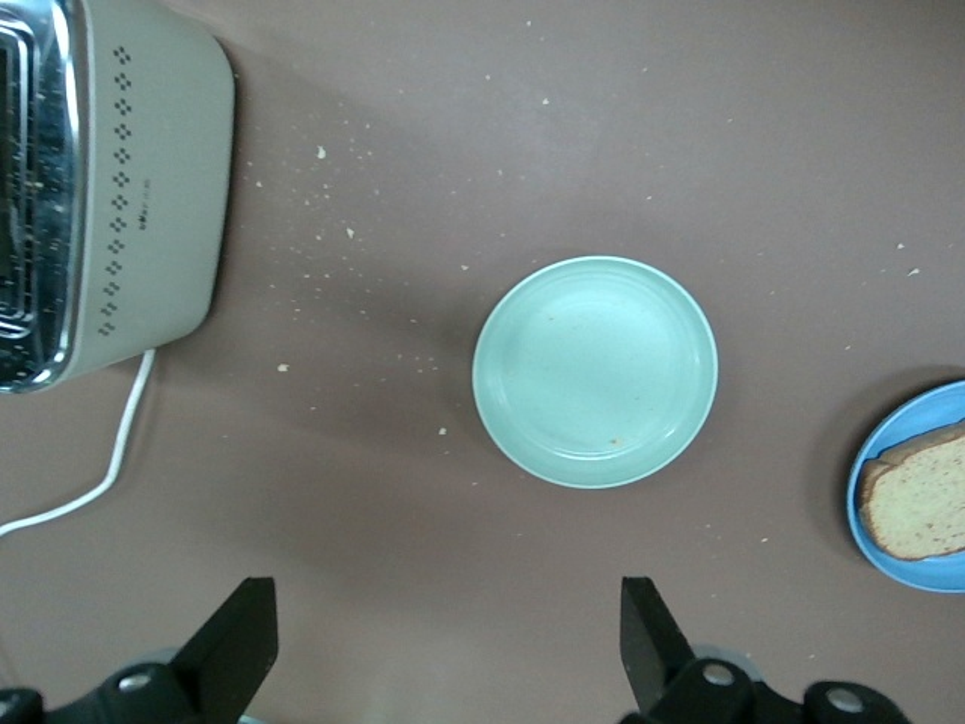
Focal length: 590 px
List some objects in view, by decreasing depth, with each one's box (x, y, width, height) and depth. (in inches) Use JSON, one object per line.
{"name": "mint green plate", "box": [473, 256, 245, 233], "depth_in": 19.5}
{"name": "bread slice", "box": [858, 421, 107, 140], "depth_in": 19.3}
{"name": "blue plate", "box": [847, 382, 118, 211], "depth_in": 19.1}
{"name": "white toaster", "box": [0, 0, 234, 392], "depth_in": 12.7}

